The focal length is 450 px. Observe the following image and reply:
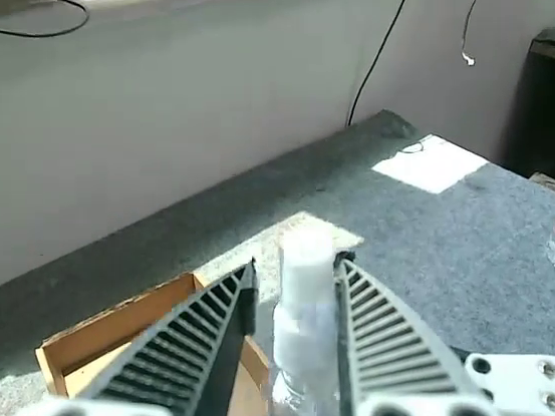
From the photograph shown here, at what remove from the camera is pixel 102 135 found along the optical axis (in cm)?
47.5

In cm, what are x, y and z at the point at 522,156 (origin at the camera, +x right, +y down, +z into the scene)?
(67.1, -14.0, 126.3)

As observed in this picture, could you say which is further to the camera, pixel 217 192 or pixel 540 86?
pixel 540 86

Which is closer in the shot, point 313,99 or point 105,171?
point 105,171

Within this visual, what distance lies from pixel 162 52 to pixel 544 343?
470 millimetres

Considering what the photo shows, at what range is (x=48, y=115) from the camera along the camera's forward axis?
0.43 metres

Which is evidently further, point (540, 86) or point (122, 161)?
point (540, 86)

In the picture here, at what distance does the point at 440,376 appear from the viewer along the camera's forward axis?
3.41 inches

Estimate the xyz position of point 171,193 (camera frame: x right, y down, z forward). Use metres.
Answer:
(-0.135, -0.018, 0.573)

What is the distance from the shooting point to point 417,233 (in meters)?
0.54

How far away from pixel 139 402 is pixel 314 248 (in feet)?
0.20

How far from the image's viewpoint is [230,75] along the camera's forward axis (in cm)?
54.5

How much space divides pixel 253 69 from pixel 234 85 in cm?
3.2

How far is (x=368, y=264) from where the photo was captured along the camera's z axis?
503 mm

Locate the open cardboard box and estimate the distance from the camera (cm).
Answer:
[118, 333], 42.0 cm

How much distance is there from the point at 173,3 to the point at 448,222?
0.39m

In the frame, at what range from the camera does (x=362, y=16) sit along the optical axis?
643mm

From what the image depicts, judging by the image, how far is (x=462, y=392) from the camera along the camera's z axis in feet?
0.27
